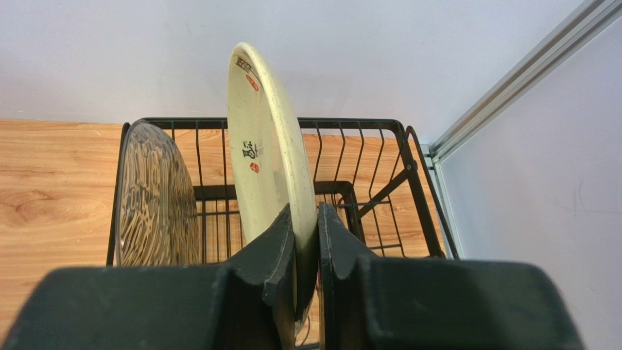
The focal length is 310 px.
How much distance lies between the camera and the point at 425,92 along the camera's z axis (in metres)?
0.51

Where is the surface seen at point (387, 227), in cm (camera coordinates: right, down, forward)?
(14.2, 9.4, 55.3)

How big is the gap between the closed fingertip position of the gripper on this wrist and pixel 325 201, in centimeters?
39.5

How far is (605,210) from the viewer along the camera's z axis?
1.227 feet

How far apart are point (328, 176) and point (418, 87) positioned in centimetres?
21.4

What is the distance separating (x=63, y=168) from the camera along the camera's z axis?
0.49 m

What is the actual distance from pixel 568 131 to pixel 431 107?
20.0cm

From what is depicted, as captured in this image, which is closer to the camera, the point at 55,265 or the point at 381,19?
the point at 381,19

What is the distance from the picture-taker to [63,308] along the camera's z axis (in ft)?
0.10

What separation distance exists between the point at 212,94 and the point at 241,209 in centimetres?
30.7

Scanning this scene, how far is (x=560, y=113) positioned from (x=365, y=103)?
27.4cm

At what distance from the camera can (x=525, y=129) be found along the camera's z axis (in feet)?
1.57

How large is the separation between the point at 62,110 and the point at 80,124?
35 mm

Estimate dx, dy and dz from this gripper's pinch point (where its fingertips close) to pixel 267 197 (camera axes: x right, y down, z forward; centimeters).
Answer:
(-2.7, 0.0, 7.0)

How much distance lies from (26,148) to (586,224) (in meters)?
0.81

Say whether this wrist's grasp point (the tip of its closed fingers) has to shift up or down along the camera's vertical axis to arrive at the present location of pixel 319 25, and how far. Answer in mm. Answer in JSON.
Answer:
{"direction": "up", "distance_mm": 201}

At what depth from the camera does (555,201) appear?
1.419 feet

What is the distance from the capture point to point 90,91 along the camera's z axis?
46.2 centimetres

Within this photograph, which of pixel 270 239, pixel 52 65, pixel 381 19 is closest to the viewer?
pixel 270 239

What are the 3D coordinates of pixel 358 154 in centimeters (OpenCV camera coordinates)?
(10.1, -3.7, 61.0)

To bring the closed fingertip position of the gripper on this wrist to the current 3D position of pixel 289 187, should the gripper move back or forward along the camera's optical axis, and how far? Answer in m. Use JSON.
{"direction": "back", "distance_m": 0.037}

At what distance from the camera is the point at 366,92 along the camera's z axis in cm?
50.7

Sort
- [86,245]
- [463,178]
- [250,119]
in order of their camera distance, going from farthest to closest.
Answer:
[463,178]
[86,245]
[250,119]

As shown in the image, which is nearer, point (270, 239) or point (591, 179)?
point (270, 239)

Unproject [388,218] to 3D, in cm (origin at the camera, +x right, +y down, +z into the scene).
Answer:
(14.5, 8.1, 56.0)

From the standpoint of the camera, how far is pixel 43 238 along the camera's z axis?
0.44 m

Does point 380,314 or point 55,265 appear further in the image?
point 55,265
